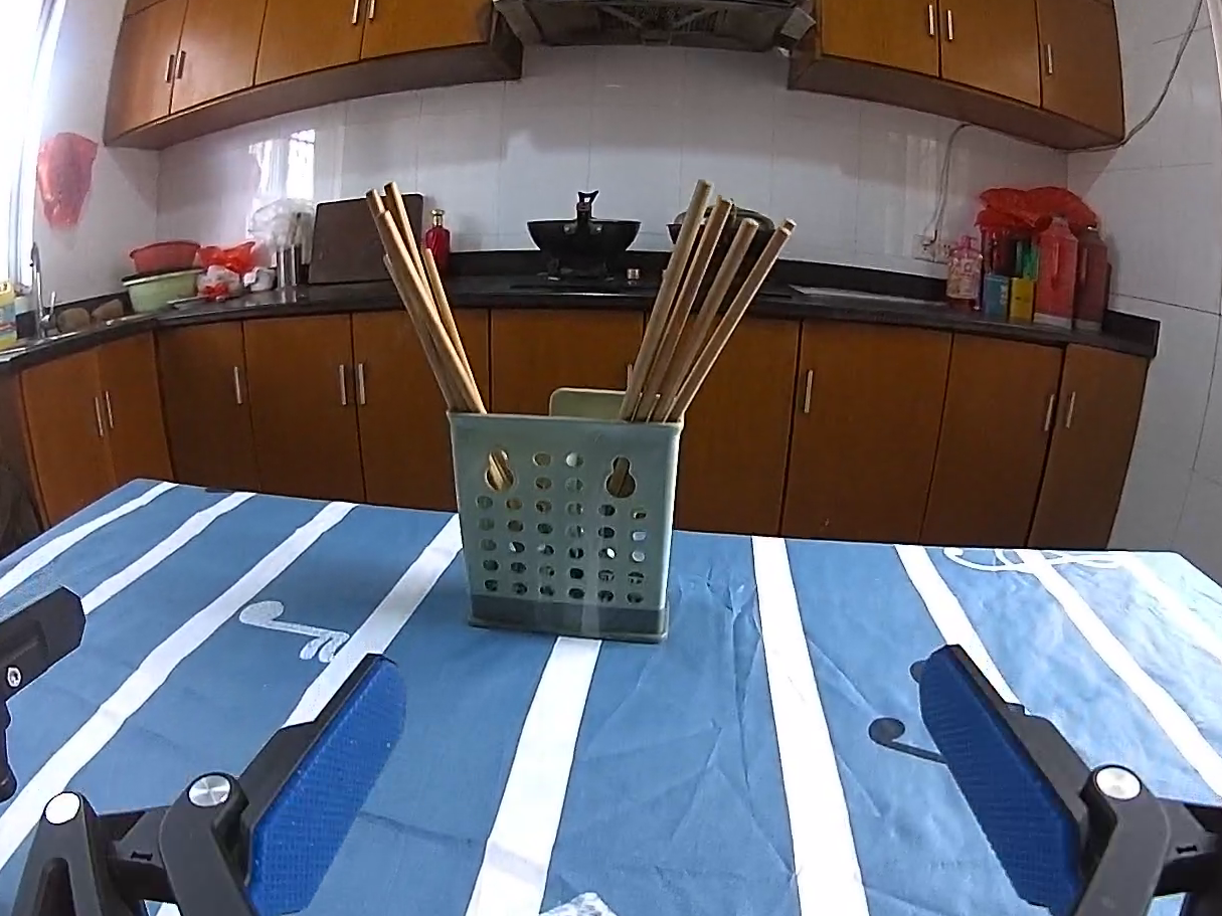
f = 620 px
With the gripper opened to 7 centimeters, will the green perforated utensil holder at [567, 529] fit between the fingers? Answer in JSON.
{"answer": false}
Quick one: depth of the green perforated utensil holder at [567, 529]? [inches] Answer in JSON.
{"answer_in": 13.6}
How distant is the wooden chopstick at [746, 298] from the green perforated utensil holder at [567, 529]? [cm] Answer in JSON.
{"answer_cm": 16.0}
